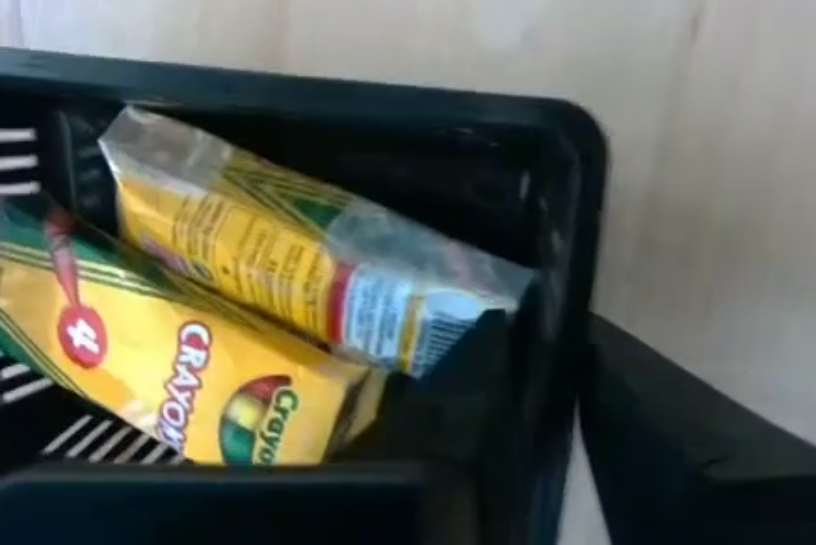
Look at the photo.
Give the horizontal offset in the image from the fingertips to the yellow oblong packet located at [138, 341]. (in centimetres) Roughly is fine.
left: 8 cm
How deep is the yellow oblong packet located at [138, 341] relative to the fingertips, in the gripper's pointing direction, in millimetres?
16 mm
